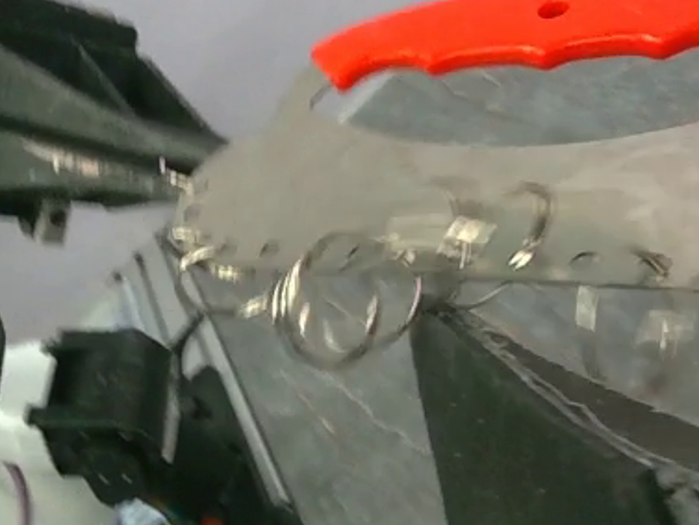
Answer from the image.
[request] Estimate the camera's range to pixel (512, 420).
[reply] 10.7 cm
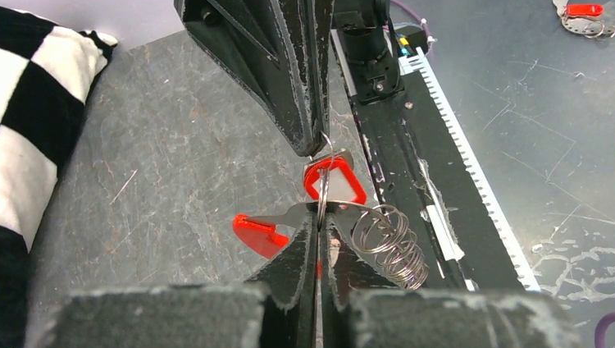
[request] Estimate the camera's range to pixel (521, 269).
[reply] 35.9 cm
